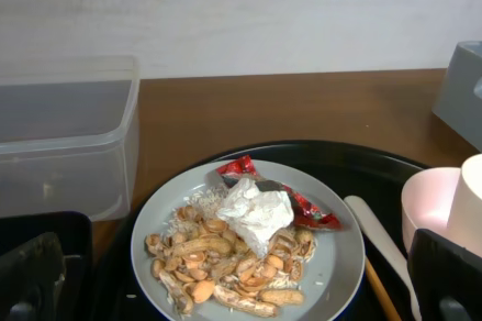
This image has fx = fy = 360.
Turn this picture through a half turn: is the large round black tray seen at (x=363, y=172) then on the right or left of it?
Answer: left
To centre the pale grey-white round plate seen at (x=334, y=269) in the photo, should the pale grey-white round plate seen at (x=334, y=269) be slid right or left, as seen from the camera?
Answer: left
